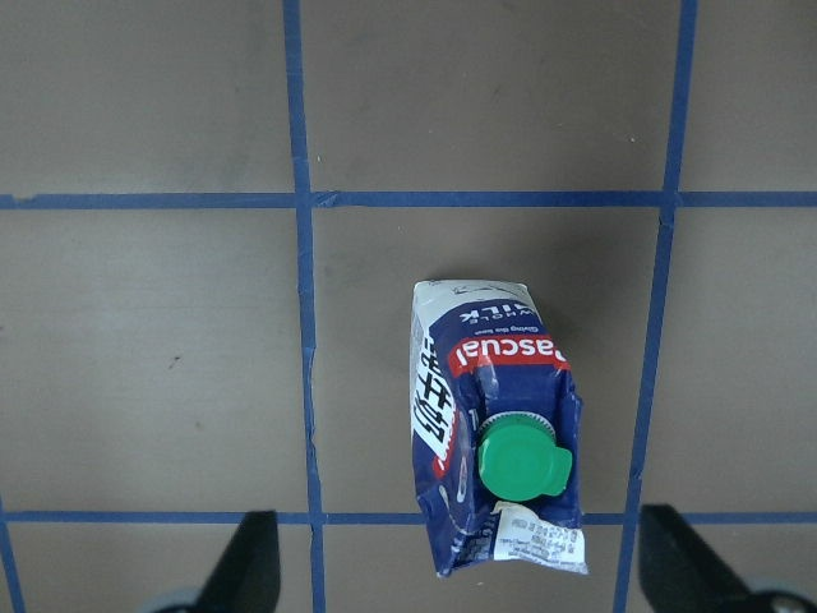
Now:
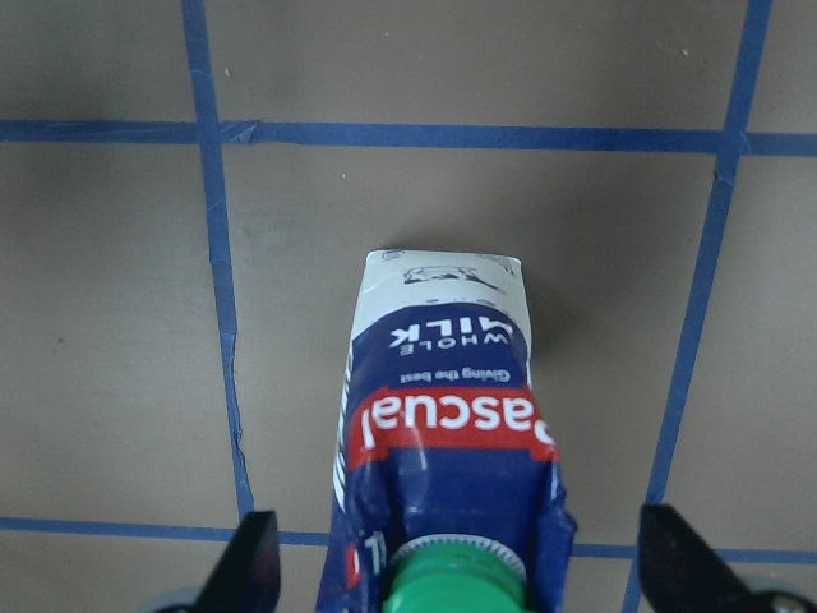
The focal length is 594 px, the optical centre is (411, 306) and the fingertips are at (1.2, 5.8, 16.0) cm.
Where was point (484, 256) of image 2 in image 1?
[501, 281]
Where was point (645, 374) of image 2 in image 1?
[621, 369]
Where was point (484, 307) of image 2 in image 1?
[514, 300]
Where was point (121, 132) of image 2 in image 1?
[240, 200]
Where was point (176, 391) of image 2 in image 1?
[265, 396]
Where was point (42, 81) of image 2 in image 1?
[186, 166]
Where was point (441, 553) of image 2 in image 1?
[508, 419]
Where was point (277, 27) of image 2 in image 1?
[355, 128]
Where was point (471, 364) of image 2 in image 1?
[515, 324]
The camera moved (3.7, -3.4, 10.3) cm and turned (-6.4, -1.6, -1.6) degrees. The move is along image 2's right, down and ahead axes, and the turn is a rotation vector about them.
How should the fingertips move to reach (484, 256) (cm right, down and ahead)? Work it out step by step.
Same point in image 1: (501, 281)
Lens distortion: small
With the camera's turn undone = (501, 281) rotated by (6.4, 1.6, 1.6) degrees = (521, 216)
Shift in y = 216 - 256 = -40 px
Pixels from centre = 216 - 306 = -90 px
Depth = (focal length * move down - pixels from centre * move ahead) / shift = (594 * (-3.4) - (-90) * 10.3) / (-40) = (-2019.6 - (-927)) / (-40) = -1092.6 / (-40) = 27.3 cm
Right of the camera = (x - centre x) * depth / focal length = (484 - 411) * 27.3 / 594 = 3.4 cm
Down from the camera = (y - centre y) * depth / focal length = (256 - 306) * 27.3 / 594 = -2.3 cm
Offset = (right, down, depth) - fingertips = (3.4, -2.3, 27.3) - (1.2, 5.8, 16.0) = (2.2, -8.1, 11.3) cm
Between the fingers? no
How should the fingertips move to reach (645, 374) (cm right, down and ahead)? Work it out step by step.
Same point in image 1: (621, 369)
Lens distortion: small
With the camera's turn undone = (621, 369) rotated by (6.4, 1.6, 1.6) degrees = (638, 309)
Shift in y = 309 - 374 = -65 px
Pixels from centre = 309 - 306 = 3 px
Depth = (focal length * move down - pixels from centre * move ahead) / shift = (594 * (-3.4) - 3 * 10.3) / (-65) = (-2019.6 - 30.9) / (-65) = -2050.5 / (-65) = 31.5 cm
Right of the camera = (x - centre x) * depth / focal length = (645 - 411) * 31.5 / 594 = 12.4 cm
Down from the camera = (y - centre y) * depth / focal length = (374 - 306) * 31.5 / 594 = 3.6 cm
Offset = (right, down, depth) - fingertips = (12.4, 3.6, 31.5) - (1.2, 5.8, 16.0) = (11.2, -2.2, 15.5) cm
Between the fingers? no
